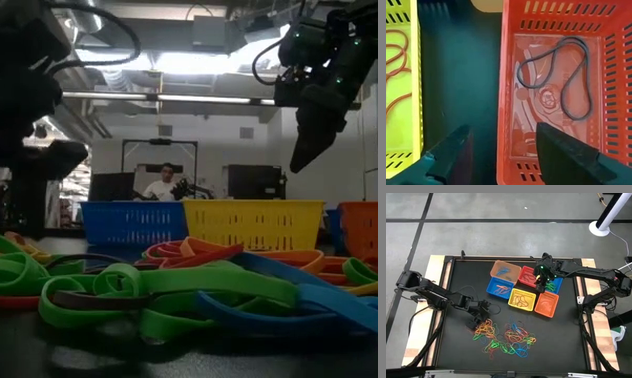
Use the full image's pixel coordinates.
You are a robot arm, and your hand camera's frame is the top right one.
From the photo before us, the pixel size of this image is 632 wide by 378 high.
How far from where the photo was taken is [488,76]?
0.23m

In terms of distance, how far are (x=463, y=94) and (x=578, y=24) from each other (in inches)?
4.98

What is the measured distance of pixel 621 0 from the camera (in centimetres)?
19.4

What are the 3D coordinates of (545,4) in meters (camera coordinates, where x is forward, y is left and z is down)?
(0.197, -0.029, -0.072)

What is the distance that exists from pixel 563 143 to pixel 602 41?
18.2cm

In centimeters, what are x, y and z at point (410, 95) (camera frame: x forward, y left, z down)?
(21.4, 9.5, 0.3)

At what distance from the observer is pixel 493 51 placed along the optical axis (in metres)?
0.23

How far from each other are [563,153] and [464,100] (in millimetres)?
158

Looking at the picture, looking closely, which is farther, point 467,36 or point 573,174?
point 467,36

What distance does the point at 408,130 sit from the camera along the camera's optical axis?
0.21 metres

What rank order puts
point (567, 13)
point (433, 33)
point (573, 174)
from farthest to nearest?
point (433, 33) > point (567, 13) > point (573, 174)

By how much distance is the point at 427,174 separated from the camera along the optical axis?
2.34 inches

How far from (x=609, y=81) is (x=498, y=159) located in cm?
13.1

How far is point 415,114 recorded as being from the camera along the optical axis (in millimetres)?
163

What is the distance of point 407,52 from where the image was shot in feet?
0.72

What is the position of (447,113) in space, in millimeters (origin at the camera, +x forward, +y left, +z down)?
(221, 60, 21)

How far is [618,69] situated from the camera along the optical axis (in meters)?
0.21

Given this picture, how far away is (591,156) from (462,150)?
4.2cm

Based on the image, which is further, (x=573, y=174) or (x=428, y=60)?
(x=428, y=60)

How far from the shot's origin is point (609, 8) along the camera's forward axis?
0.668 feet

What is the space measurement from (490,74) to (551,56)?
0.06 metres

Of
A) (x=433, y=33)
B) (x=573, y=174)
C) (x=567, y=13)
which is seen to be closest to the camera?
(x=573, y=174)

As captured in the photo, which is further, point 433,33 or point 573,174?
point 433,33
